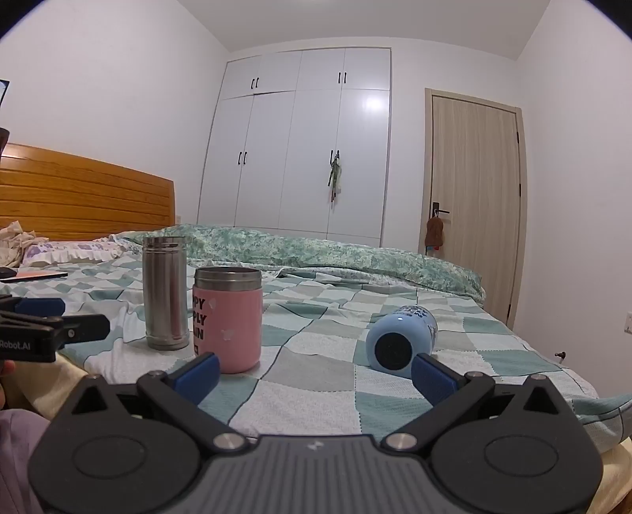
| pixel of the bed | x=316, y=379 |
| Euclidean the spot at pixel x=205, y=62–the blue cup at x=401, y=339 (inches) | 124 |
